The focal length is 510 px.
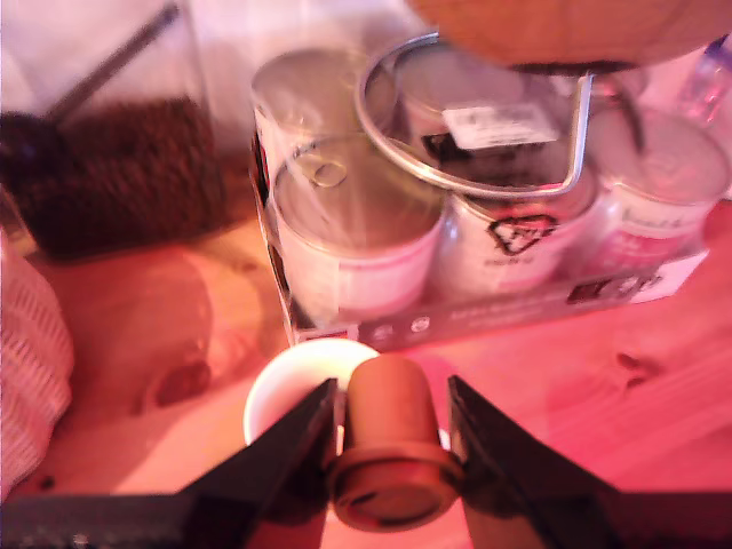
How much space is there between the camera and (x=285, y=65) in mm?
364

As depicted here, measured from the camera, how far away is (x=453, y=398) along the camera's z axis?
0.373 feet

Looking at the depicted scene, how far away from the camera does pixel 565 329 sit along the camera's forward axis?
392 mm

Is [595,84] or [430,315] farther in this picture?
[595,84]

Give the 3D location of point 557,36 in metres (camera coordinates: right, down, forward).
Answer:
(0.077, -0.100, 0.213)

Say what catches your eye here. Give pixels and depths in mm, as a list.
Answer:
- cup (285, 383): 285 mm
- brown capsule (390, 452): 95 mm

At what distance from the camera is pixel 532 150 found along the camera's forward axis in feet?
1.083

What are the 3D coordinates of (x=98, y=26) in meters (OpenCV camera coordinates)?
(-0.191, -0.178, 0.366)

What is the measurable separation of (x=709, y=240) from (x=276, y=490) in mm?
498

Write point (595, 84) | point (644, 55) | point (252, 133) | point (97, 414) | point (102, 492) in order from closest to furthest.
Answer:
point (644, 55) → point (102, 492) → point (97, 414) → point (595, 84) → point (252, 133)

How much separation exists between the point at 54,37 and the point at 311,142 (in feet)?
0.680

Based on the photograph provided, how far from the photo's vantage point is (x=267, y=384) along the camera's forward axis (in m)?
0.269

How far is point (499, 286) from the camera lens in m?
0.337

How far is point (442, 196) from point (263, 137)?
13.3 cm

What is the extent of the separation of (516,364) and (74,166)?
0.336 m

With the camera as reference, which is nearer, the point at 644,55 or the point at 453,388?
the point at 453,388

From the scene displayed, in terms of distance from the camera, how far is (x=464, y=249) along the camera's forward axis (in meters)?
0.314

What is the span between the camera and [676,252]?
0.363 m
